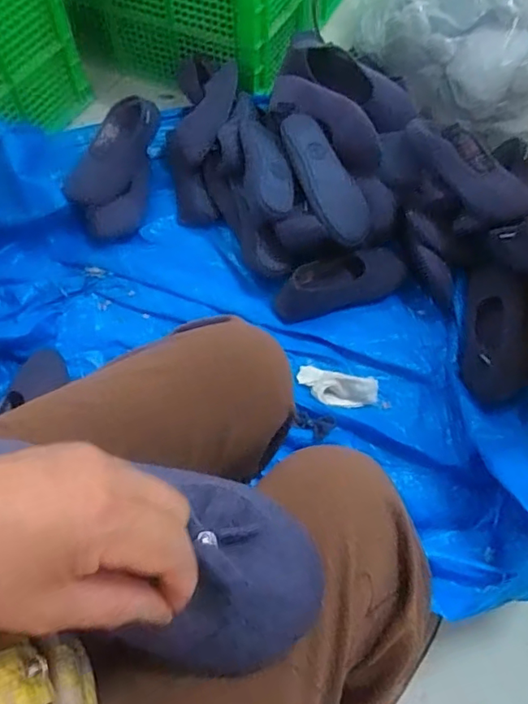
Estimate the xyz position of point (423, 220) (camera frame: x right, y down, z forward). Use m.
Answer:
(0.274, -0.225, 0.933)

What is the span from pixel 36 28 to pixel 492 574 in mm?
1234

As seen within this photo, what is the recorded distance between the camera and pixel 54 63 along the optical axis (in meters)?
1.150

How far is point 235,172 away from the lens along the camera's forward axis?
41.29 inches

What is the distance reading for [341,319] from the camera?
974mm

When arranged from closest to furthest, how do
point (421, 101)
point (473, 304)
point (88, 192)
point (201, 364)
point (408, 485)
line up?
point (201, 364), point (408, 485), point (473, 304), point (88, 192), point (421, 101)

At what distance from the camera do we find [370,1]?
128.4 centimetres

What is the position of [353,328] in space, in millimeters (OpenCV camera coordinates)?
(159, -41, 962)

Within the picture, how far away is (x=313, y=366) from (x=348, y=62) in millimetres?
566

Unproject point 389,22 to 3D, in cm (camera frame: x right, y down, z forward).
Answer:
(27.7, -72.6, 119.8)

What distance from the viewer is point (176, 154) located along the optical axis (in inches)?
43.83

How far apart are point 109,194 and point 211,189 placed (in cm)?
19.7

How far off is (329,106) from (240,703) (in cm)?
92.4

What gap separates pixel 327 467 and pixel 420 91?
1097mm

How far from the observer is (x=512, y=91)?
113.3cm

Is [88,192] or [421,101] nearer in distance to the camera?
[88,192]

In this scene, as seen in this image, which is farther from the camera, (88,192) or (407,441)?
(88,192)

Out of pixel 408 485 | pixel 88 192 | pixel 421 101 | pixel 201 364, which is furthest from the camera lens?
pixel 421 101

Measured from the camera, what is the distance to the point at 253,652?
0.286 metres

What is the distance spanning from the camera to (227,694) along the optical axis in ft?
0.933

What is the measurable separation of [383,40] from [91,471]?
1297mm

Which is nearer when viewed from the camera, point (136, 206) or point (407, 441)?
point (407, 441)

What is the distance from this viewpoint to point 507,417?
0.810m
